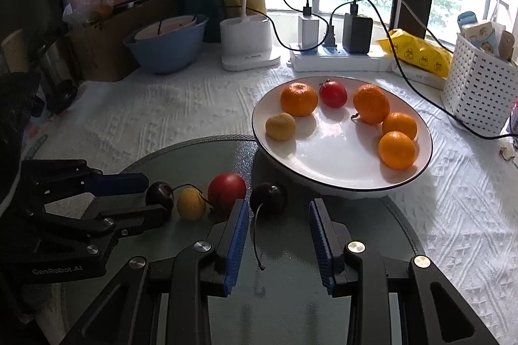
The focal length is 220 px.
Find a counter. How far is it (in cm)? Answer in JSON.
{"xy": [180, 116], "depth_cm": 26.5}
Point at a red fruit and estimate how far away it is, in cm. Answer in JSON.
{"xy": [333, 94], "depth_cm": 24.6}
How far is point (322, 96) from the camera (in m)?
0.256
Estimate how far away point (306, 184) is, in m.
0.160
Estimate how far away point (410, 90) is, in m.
0.300
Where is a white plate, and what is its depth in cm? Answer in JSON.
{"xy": [422, 159], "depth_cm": 16.6}
